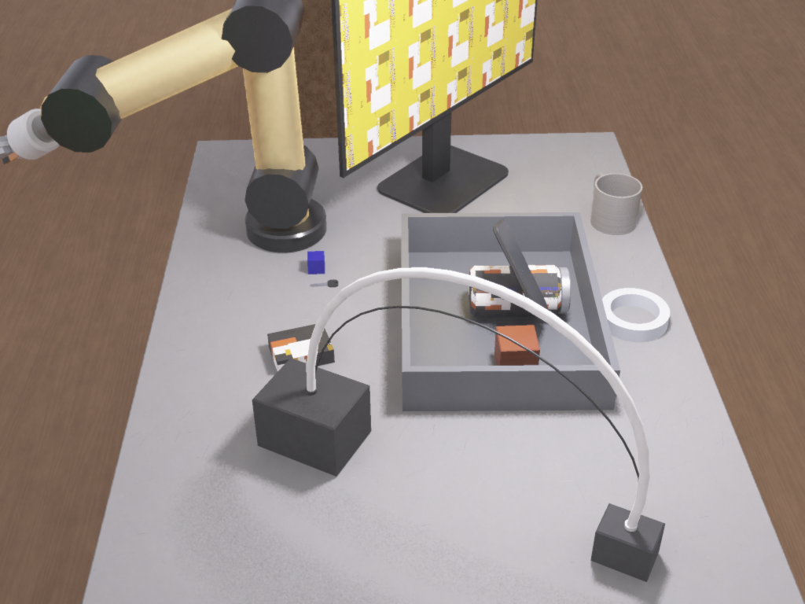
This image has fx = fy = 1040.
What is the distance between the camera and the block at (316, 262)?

1.72 m

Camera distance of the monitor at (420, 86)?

1.78 m

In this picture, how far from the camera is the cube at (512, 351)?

1.49 m

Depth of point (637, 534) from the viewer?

1.23 m

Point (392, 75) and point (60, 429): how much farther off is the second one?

0.68 m

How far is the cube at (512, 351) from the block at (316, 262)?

0.40 m

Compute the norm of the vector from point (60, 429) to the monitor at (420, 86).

1.21 m

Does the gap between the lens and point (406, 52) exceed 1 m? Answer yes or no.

yes

